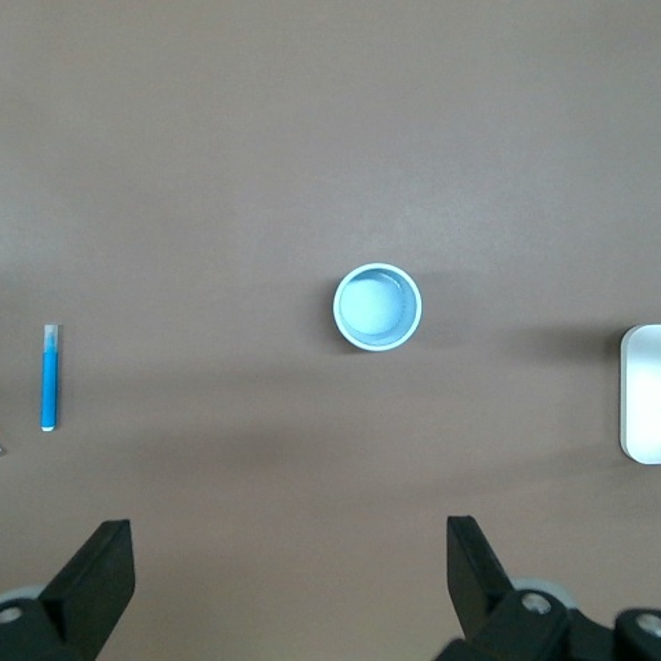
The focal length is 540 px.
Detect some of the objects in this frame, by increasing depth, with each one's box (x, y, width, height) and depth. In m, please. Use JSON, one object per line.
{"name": "light blue cup", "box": [333, 263, 88, 88], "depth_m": 0.629}
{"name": "blue marker", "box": [40, 325, 19, 106], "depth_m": 0.648}

